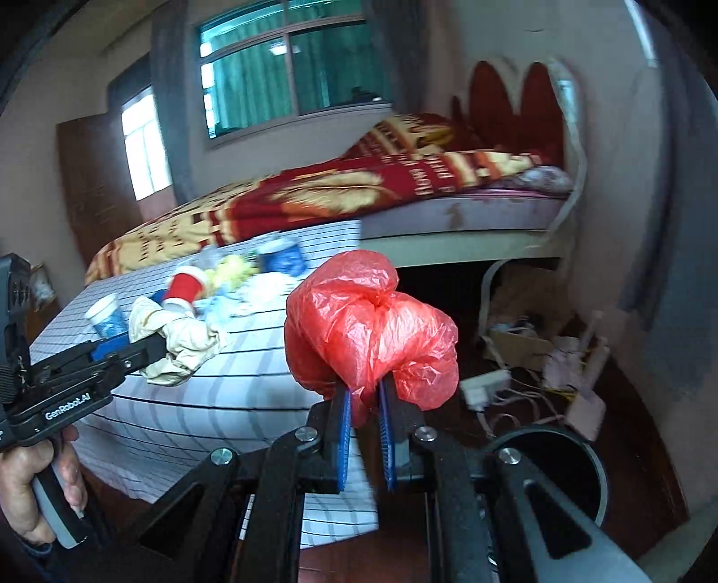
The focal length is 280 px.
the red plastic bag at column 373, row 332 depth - 11 centimetres
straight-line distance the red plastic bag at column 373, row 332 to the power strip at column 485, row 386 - 65 centimetres
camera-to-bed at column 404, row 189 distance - 65 centimetres
